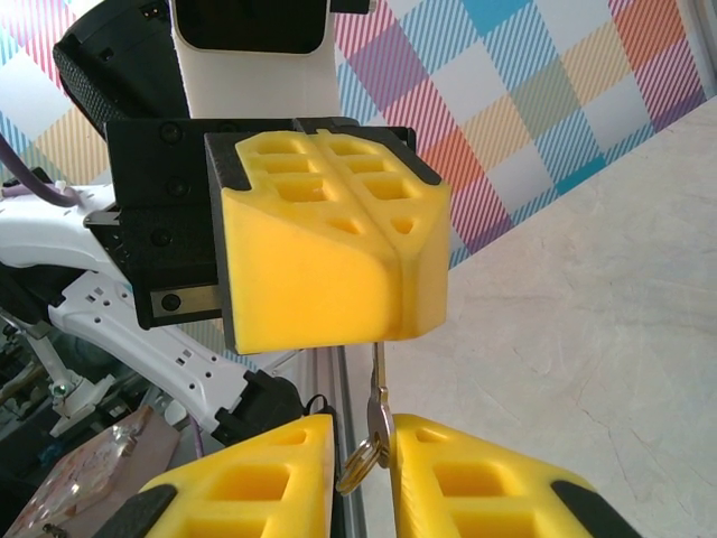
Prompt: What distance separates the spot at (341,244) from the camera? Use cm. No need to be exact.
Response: ~7 cm

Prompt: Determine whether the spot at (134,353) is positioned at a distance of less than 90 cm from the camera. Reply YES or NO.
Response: YES

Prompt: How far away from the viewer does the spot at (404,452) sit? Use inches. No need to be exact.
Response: ~3 in

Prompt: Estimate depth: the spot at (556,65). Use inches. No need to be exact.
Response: ~26 in

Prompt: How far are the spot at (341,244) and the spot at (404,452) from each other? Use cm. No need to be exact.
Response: ~4 cm

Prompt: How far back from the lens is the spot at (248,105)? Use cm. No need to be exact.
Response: ~13 cm

